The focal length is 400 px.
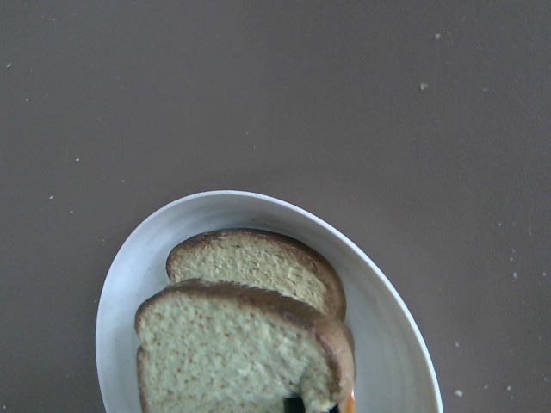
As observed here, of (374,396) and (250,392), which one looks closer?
(250,392)

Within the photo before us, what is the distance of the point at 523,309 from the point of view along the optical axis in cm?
17.0

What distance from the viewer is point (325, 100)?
202 mm

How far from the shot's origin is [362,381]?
0.200 metres

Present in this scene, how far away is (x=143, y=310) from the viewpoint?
0.595 feet

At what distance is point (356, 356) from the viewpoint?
200mm

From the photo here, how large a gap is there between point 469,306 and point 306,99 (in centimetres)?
12.6

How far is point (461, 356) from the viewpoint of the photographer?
0.182 metres

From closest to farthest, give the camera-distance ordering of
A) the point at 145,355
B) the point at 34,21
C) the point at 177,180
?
1. the point at 145,355
2. the point at 177,180
3. the point at 34,21

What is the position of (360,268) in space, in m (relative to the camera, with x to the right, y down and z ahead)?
(0.038, 0.029, 0.183)

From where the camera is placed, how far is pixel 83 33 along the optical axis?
0.902ft

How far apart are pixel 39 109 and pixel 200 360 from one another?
0.243 meters

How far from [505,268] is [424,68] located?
0.095 meters

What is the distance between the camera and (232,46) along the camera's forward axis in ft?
0.734

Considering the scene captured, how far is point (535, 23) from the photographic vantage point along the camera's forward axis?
0.161 metres

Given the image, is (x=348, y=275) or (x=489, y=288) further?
(x=348, y=275)

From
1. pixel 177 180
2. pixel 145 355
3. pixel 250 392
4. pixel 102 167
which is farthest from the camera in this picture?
pixel 102 167

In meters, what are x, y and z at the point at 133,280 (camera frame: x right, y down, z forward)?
(-0.088, 0.046, 0.246)

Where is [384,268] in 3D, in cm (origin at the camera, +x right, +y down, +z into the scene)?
(5.3, 3.1, 19.5)

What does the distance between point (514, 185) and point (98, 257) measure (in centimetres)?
25.9

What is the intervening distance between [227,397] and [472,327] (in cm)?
11.2

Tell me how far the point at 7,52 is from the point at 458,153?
0.340m
